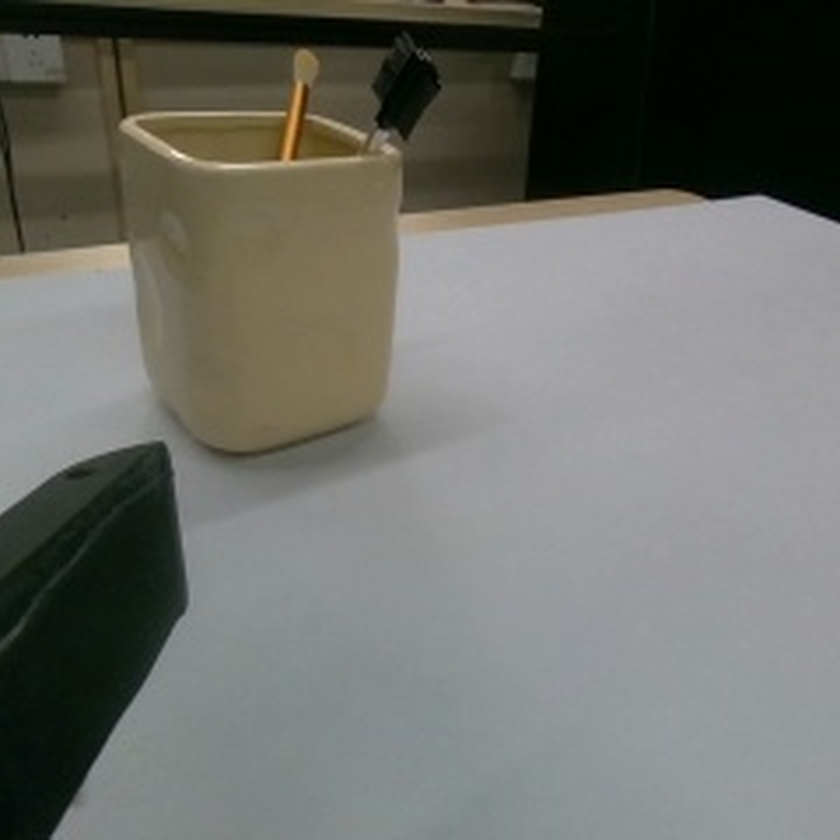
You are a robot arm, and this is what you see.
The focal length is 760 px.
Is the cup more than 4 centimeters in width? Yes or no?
yes
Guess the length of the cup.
13.7 centimeters
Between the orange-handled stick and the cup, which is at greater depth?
the orange-handled stick
